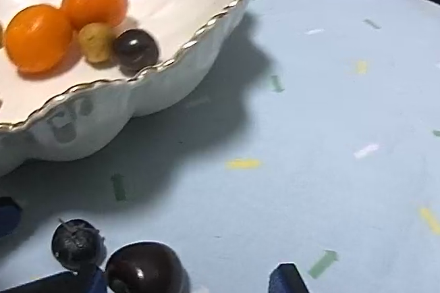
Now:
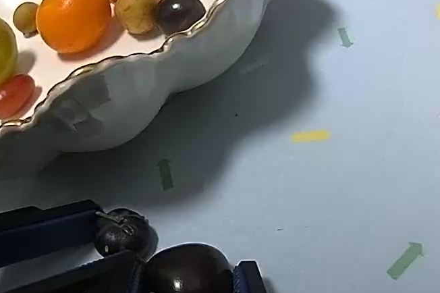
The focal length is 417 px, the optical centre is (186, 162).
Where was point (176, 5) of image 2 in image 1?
[134, 41]
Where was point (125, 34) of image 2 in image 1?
[82, 61]
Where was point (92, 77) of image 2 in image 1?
[84, 96]
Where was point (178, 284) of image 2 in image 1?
[141, 273]
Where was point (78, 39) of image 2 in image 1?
[41, 61]
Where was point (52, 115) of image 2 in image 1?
[44, 122]
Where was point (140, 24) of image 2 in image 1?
[99, 54]
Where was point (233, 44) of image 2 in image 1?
[189, 81]
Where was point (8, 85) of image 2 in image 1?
out of view
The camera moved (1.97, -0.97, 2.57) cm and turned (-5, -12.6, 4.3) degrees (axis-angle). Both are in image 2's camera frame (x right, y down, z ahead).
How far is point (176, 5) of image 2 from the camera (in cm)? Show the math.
Match in image 1: (134, 41)
Lens distortion: too large to triangulate
Depth by eye: about 19.8 cm
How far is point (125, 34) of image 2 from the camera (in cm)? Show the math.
Match in image 1: (82, 61)
Lens distortion: too large to triangulate
Depth by eye: about 23.1 cm
